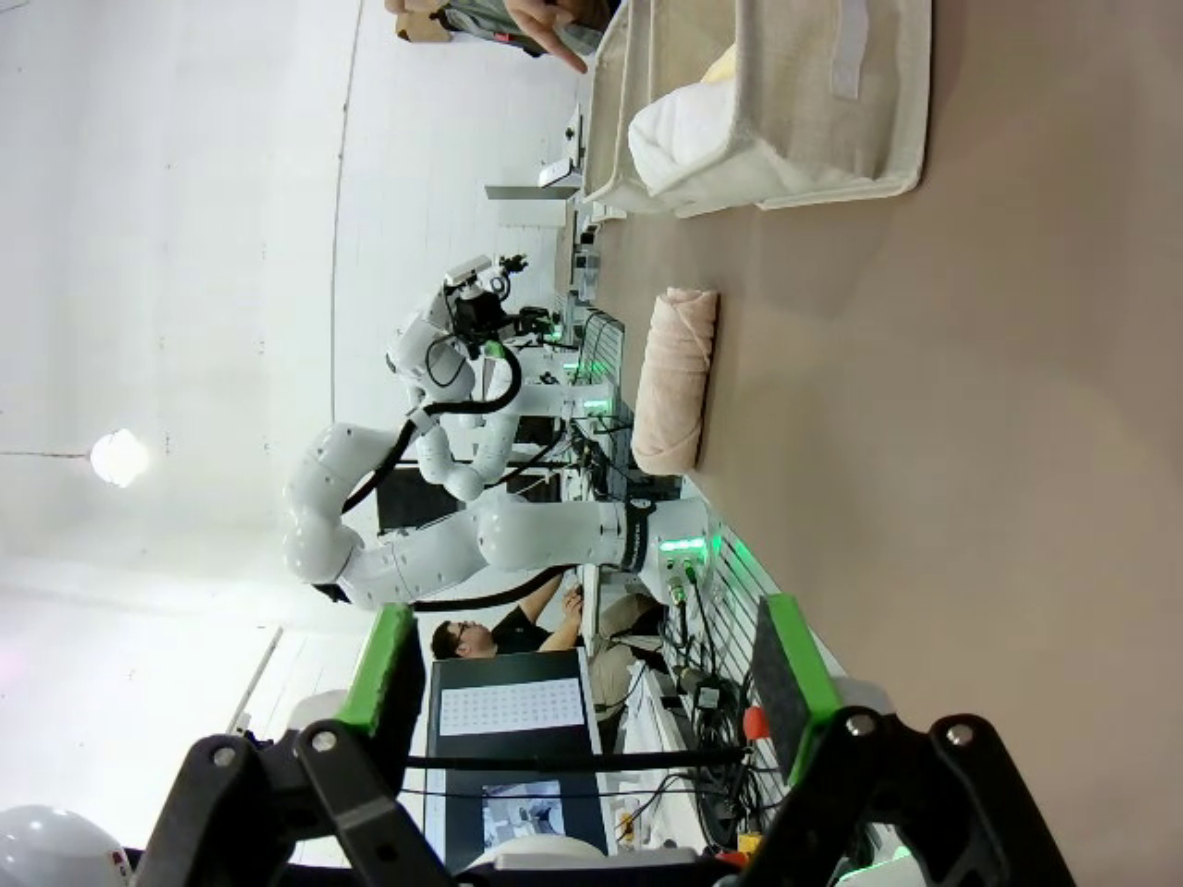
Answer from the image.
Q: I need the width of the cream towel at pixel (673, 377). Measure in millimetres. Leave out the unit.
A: 78
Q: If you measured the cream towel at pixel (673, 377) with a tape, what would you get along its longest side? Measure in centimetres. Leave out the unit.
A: 21.0
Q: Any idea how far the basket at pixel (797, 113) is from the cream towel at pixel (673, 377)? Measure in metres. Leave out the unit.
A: 0.415
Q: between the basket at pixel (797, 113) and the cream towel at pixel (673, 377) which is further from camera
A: cream towel
